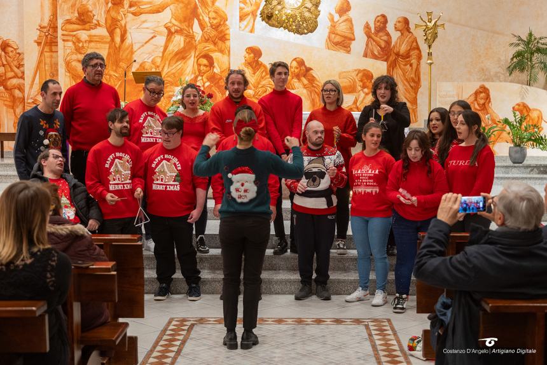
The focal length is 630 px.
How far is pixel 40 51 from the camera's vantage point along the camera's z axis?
13.3 m

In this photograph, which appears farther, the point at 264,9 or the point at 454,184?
the point at 264,9

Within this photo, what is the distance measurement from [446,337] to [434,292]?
3.24 feet

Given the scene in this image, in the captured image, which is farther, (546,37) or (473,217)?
(546,37)

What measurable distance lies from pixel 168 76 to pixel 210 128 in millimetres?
7575

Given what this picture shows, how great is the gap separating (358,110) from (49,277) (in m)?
10.9

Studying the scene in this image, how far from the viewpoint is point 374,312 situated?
17.5ft

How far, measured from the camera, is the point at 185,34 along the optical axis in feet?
42.7

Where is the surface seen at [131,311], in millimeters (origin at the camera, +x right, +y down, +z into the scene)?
(-910, 832, 4059)

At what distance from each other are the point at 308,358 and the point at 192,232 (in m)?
1.94

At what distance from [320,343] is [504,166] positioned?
811 centimetres

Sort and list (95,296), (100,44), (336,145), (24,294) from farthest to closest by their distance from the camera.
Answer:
(100,44) → (336,145) → (95,296) → (24,294)

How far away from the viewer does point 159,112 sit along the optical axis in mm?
6020

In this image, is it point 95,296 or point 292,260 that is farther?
point 292,260

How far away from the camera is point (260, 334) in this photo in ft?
15.5

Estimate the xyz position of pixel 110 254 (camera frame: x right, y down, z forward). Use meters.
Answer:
(-1.03, 0.45, 3.97)

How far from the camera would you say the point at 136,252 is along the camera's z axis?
157 inches

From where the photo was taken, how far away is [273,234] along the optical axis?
266 inches

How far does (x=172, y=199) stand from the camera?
18.1ft

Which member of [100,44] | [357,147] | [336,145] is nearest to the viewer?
[336,145]

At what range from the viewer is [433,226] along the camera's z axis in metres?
2.89

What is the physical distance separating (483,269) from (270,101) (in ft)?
12.5

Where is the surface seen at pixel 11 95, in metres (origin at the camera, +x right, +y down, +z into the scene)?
(-5.61, -1.86, 13.53)
